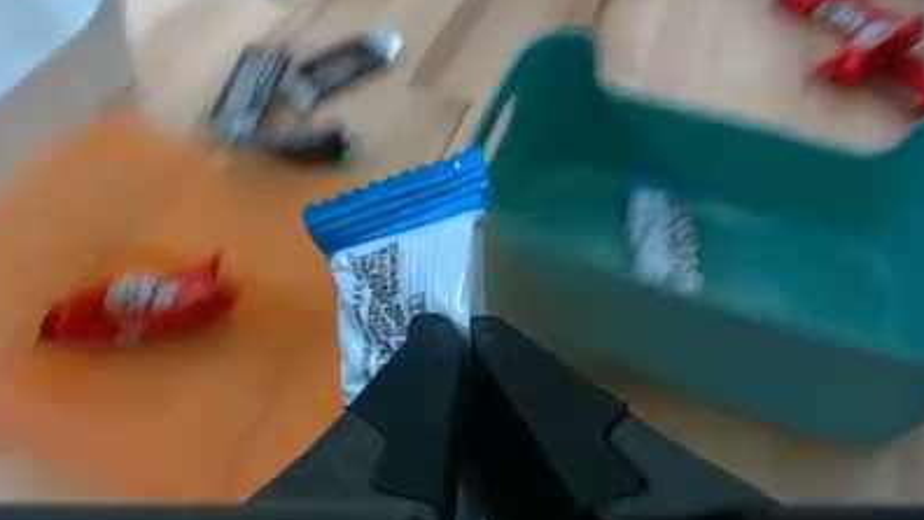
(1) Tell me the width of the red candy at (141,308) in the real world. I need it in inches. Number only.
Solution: 1.2
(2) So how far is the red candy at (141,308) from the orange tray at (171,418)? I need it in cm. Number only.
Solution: 4.5
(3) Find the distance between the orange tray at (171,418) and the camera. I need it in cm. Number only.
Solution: 29.6
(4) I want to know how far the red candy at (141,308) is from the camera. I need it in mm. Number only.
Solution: 305
